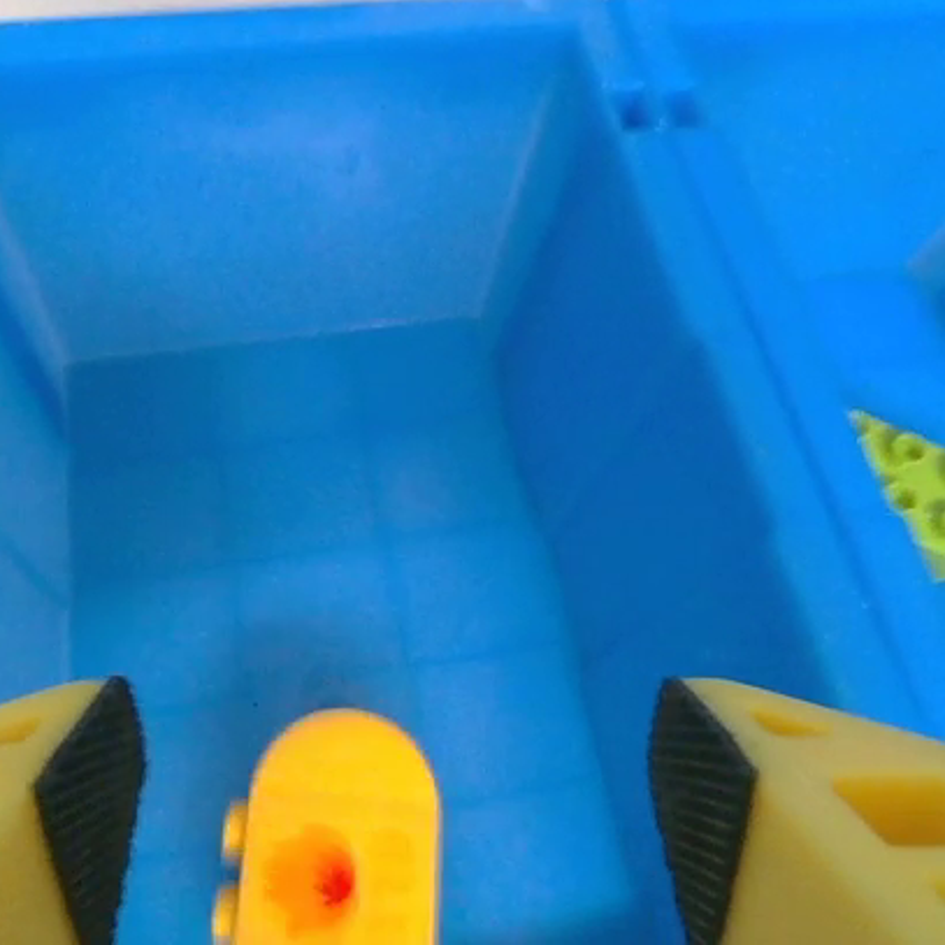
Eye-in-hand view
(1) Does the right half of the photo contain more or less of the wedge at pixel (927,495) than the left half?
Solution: more
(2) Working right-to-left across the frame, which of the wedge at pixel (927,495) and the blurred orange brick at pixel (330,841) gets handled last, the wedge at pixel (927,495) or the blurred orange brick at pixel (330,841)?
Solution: the blurred orange brick
